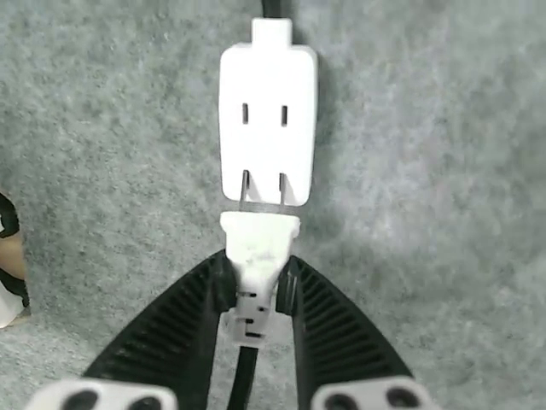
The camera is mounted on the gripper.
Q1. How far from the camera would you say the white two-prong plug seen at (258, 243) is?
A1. 118 mm or so.

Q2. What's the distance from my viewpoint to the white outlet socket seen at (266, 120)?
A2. About 123 mm.

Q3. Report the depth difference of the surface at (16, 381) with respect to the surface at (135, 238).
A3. My estimate is 85 mm.

